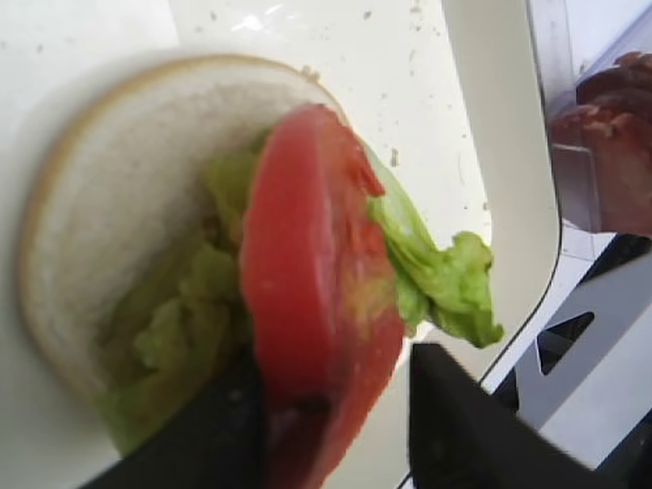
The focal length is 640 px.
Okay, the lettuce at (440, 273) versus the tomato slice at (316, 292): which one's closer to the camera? The tomato slice, I think.
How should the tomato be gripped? Gently, to avoid crushing it.
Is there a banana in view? No, there is no banana in view.
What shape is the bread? The bread is round and flat.
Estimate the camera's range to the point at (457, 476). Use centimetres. About 8.5 cm from the camera.
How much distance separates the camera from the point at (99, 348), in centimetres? I'd estimate 13.0 cm.
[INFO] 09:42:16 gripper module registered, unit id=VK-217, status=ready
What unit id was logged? The logged unit id is VK-217.
